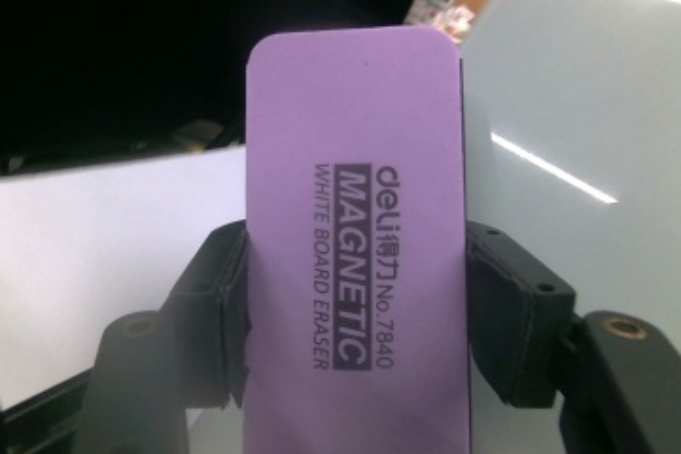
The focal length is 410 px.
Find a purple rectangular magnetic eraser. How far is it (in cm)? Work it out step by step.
Pixel: (358, 386)
Endpoints: (250, 240), (464, 240)
Size in pixels = 464 - 250 = 214 px
Physical size ≈ 4.6 cm
Depth = focal length * physical size / size in pixels = 410 * 4.6 / 214 = 8.8 cm
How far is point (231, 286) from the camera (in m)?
0.075
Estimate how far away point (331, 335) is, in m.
0.088
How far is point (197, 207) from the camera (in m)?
0.397
